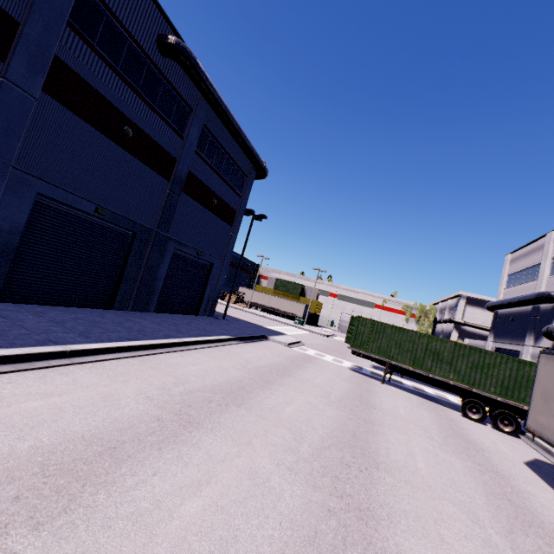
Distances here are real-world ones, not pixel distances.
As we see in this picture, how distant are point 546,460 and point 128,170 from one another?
2222cm

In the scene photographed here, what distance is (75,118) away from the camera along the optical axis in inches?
446

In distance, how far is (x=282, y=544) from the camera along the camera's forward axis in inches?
146

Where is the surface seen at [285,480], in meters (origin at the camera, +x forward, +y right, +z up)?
(5.08, 0.15, -3.74)

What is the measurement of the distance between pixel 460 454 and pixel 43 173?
58.9 feet

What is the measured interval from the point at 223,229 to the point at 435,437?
754 inches

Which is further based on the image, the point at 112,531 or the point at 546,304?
the point at 546,304

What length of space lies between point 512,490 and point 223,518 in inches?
320

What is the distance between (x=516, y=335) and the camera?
25.6 metres

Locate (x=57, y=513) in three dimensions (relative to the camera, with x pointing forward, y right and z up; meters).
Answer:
(3.28, -2.60, -2.81)

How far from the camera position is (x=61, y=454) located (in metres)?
4.22

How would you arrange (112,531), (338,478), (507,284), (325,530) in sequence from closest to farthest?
(112,531), (325,530), (338,478), (507,284)

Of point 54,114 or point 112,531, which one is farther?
point 54,114

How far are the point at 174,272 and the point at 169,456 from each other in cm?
1570

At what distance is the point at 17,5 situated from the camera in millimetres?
9078

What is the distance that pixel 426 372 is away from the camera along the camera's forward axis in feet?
51.4

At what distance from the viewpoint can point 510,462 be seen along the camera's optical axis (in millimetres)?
9391

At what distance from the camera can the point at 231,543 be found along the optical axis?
3.54 meters

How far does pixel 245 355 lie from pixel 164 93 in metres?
14.7

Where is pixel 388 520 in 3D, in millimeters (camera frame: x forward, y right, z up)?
(4785, 1922, -4209)

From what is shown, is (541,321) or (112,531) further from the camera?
(541,321)

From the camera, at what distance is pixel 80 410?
545 centimetres

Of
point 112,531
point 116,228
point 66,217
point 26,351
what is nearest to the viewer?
point 112,531
